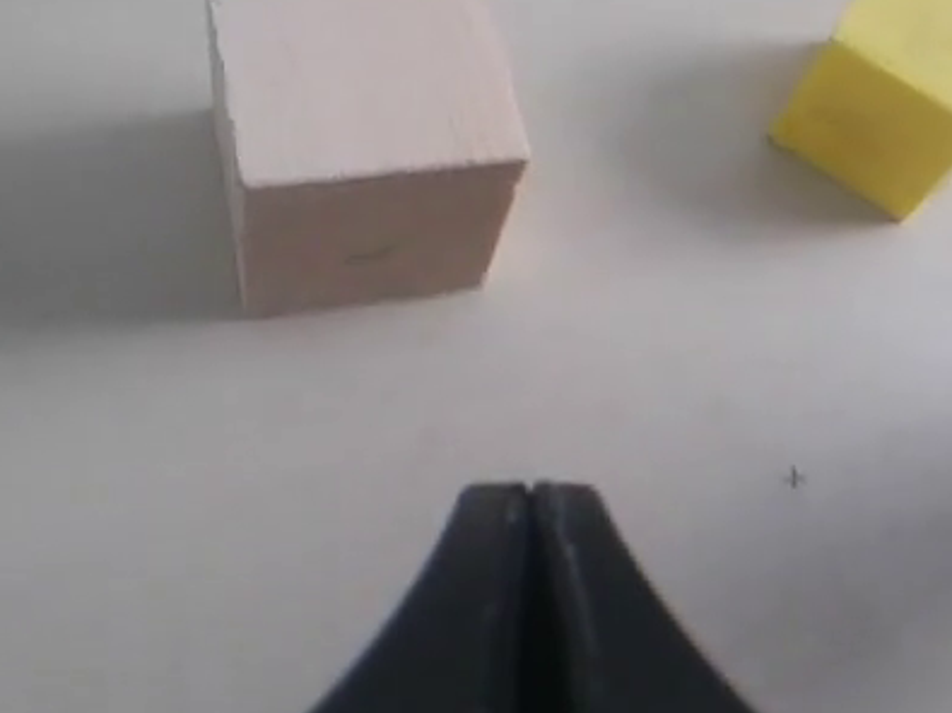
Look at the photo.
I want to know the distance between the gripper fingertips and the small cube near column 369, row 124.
Around 22.1 cm.
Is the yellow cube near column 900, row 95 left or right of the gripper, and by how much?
12.3 cm to the right.
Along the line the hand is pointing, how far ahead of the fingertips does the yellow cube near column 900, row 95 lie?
Around 29.3 cm.
